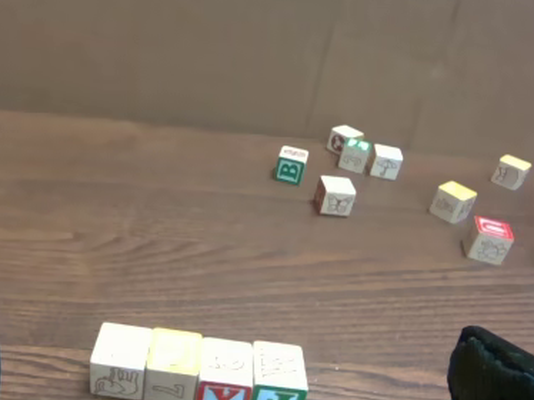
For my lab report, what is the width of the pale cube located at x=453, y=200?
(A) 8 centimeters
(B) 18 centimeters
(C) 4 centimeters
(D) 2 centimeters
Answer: (C)
